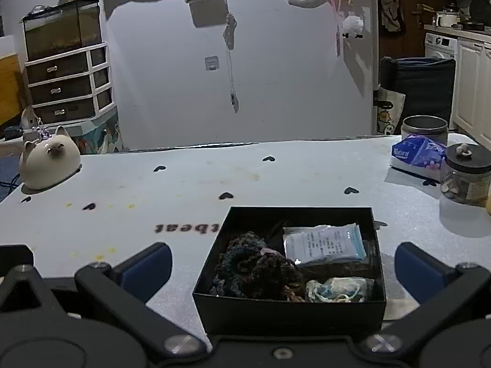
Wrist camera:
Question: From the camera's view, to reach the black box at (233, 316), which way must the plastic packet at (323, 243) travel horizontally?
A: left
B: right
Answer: A

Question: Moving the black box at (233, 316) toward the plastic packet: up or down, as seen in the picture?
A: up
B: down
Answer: A

